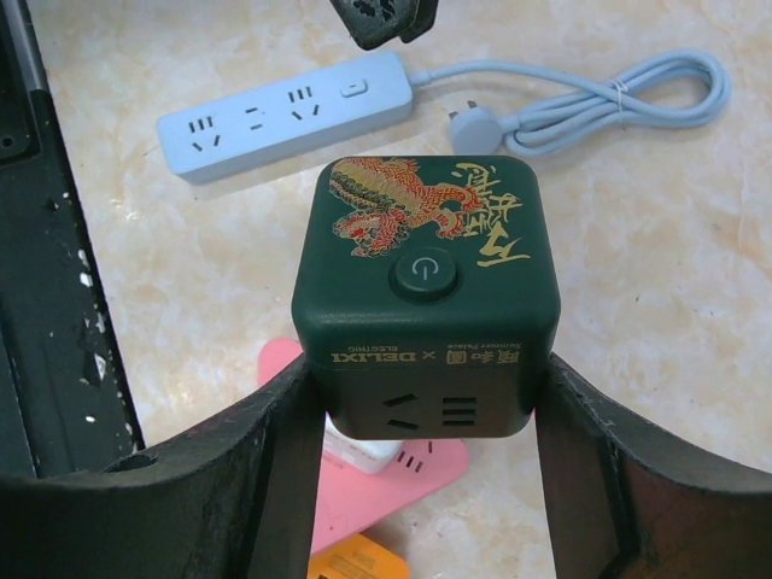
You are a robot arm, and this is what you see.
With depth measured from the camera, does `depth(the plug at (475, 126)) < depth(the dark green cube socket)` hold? No.
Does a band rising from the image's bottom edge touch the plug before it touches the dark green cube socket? No.
